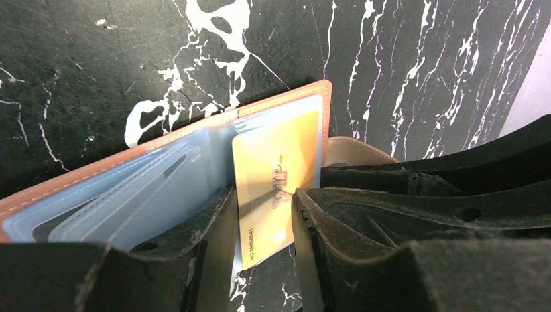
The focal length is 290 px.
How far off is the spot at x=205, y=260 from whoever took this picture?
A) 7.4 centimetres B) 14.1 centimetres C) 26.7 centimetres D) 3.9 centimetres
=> A
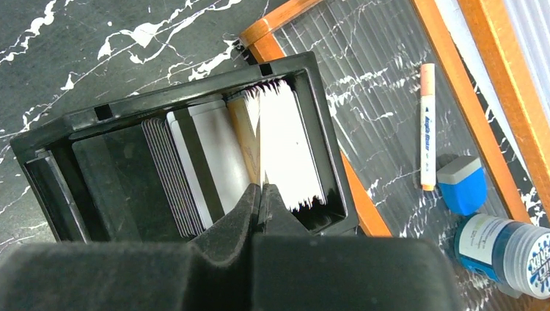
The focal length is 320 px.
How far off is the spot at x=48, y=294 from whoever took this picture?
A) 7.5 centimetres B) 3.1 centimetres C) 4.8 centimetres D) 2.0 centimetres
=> B
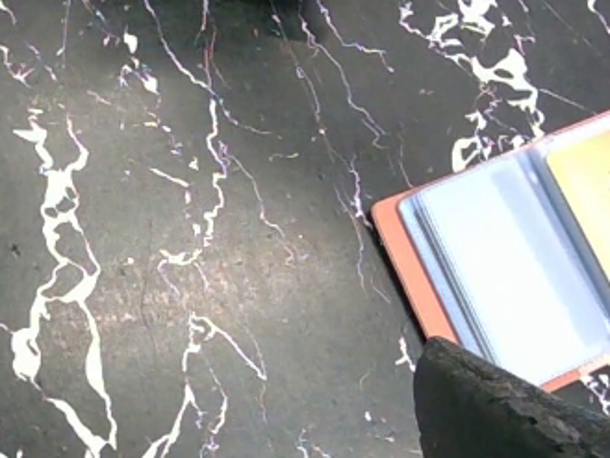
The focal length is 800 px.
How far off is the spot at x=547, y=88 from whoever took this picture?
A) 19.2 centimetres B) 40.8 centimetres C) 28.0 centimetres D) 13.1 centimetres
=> B
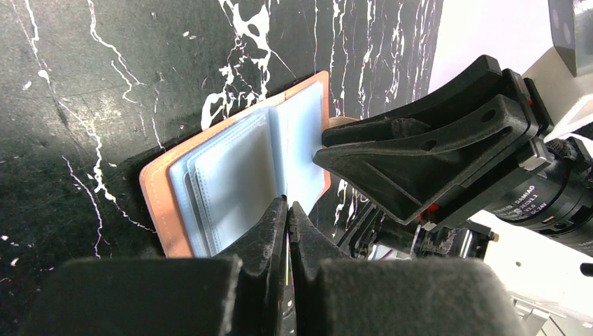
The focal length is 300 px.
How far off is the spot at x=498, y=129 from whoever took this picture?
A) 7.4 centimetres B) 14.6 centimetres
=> B
